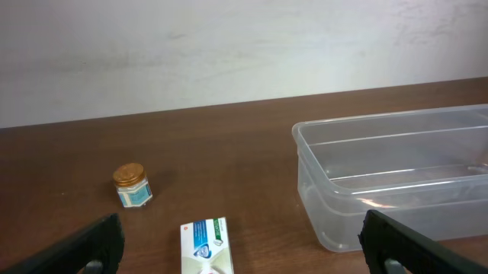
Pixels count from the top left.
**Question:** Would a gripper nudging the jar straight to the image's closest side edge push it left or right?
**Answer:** Left

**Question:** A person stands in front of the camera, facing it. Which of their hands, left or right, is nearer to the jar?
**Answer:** Right

